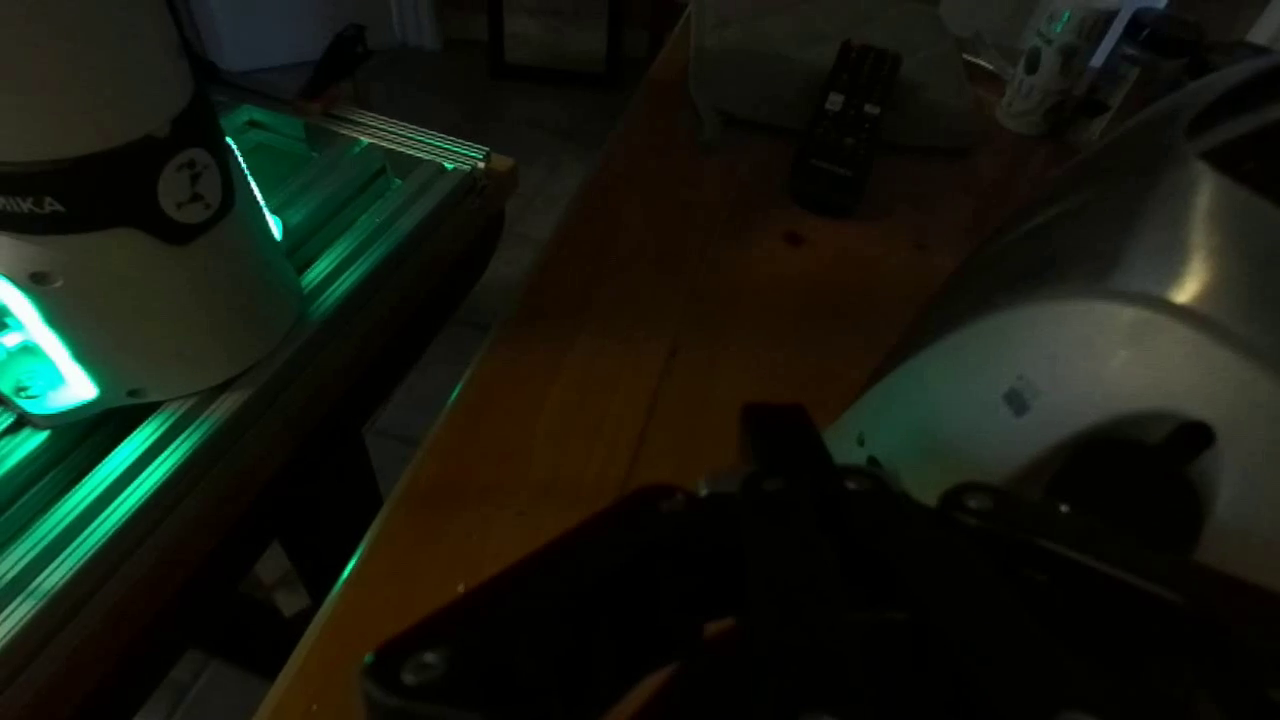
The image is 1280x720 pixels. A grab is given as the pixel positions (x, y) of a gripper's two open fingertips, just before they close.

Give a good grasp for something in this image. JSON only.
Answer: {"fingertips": [[794, 121], [889, 147]]}

